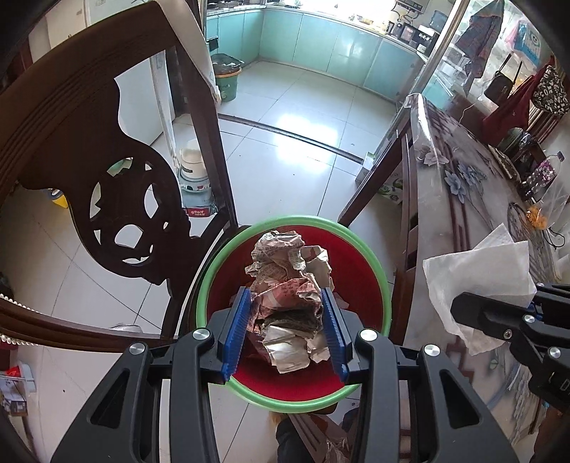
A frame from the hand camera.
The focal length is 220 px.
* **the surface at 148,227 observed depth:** 26.1 centimetres.
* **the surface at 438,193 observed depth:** 26.4 centimetres.
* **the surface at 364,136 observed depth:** 146.7 centimetres.
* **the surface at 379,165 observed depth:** 69.1 centimetres.
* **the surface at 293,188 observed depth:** 114.5 centimetres.
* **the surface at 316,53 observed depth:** 171.8 centimetres.
